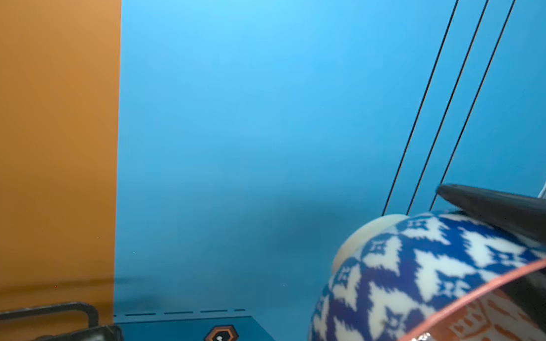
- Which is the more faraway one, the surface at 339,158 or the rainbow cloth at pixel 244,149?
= Not in frame.
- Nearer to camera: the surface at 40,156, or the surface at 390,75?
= surface at 40,156
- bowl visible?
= Yes.
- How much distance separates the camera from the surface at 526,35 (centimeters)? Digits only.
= 39.5
